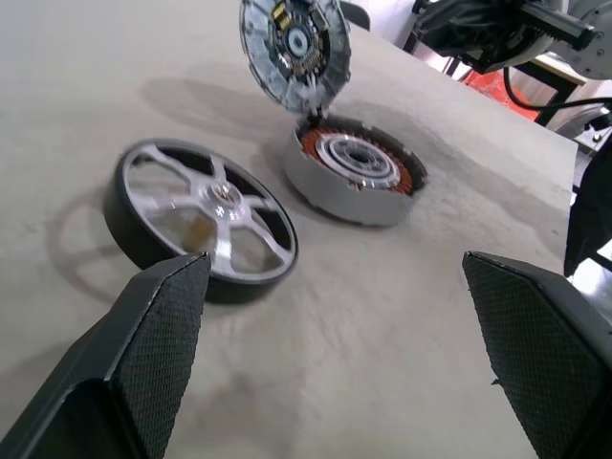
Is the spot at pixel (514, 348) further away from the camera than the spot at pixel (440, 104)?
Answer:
no
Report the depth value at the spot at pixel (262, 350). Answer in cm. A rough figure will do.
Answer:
15 cm
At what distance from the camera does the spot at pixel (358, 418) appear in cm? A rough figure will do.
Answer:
15 cm
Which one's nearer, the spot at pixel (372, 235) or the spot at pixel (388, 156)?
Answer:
the spot at pixel (372, 235)
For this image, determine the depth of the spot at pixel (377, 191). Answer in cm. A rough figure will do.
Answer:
23 cm
